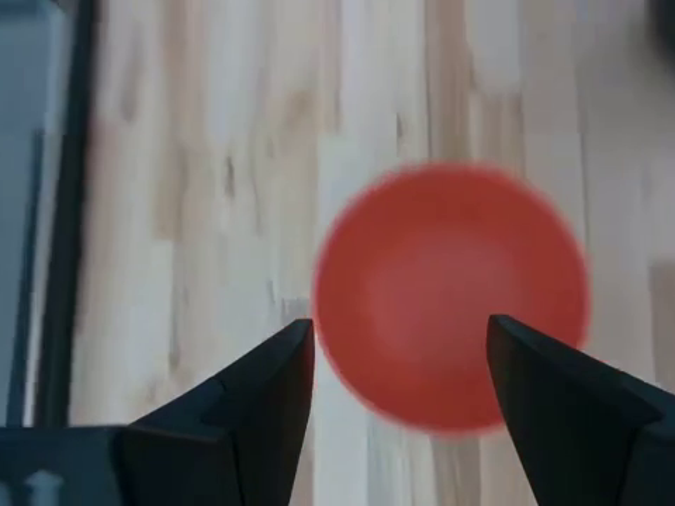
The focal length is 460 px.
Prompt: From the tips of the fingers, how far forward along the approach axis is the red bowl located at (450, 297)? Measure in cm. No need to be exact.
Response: 19

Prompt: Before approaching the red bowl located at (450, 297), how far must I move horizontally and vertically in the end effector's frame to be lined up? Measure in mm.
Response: right by 55 / down by 79

